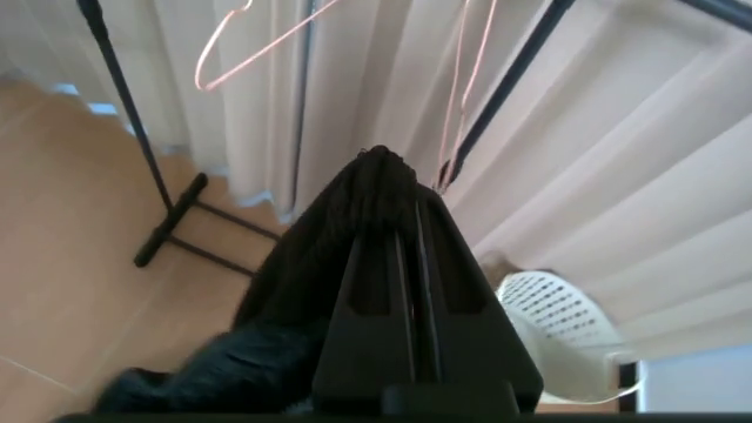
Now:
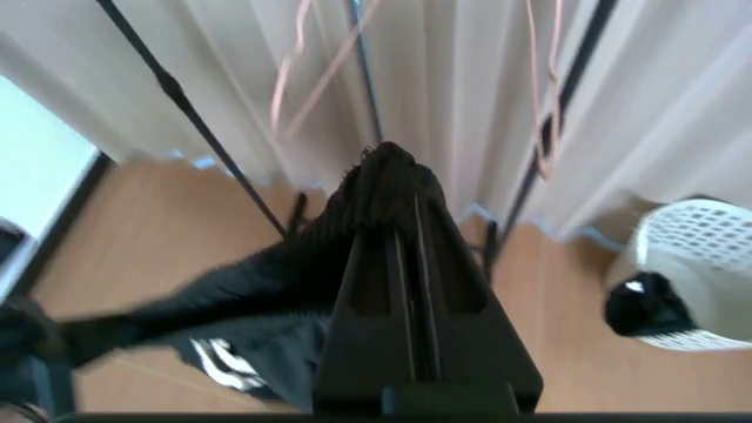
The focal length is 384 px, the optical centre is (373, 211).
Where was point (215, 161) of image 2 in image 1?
[117, 110]
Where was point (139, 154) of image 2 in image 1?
[19, 75]
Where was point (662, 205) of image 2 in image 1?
[521, 270]
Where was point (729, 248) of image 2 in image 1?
[560, 320]
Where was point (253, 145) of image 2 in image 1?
[165, 106]
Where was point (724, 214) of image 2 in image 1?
[562, 289]
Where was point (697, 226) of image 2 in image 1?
[542, 295]
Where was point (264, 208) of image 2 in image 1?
[157, 173]
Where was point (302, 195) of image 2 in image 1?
[203, 178]
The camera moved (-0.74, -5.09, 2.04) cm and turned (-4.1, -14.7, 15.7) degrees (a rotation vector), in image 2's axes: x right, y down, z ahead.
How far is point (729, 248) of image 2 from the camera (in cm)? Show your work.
In image 1: (560, 320)
Lens distortion: small
With the camera's turn undone = (560, 320) rotated by (4.1, 14.7, -15.7) degrees = (723, 230)
Shift in y = 230 − 248 = -18 px
Pixels from centre = 230 − 211 = 19 px
Depth = (focal length × move down − pixels from centre × move ahead) ÷ shift = (384 × (-5.09) − 19 × 2.04) ÷ (-18) = (-1954.56 − 38.76) ÷ (-18) = -1993.32 ÷ (-18) = 110.7 cm
